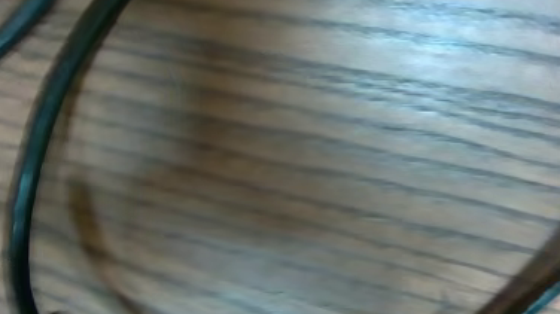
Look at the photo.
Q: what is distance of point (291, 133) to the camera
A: 10.8 cm
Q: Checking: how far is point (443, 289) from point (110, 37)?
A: 9.5 cm
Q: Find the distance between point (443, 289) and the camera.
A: 11.5 cm
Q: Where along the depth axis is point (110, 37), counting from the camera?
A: 10.4 cm
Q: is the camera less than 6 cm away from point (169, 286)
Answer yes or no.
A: No
